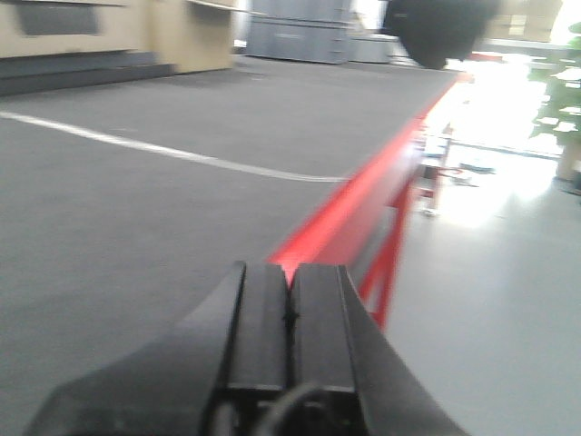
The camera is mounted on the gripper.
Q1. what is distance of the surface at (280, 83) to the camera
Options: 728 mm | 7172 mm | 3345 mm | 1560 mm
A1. 1560 mm

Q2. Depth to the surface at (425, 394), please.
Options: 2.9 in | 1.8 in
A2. 2.9 in

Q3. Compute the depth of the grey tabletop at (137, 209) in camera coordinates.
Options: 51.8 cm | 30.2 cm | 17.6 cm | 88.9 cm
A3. 51.8 cm

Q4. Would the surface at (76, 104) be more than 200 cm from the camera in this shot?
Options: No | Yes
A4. No

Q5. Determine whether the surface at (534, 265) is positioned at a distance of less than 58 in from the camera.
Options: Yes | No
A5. No

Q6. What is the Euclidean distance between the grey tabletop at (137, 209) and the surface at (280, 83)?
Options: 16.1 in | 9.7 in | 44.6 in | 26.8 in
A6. 44.6 in

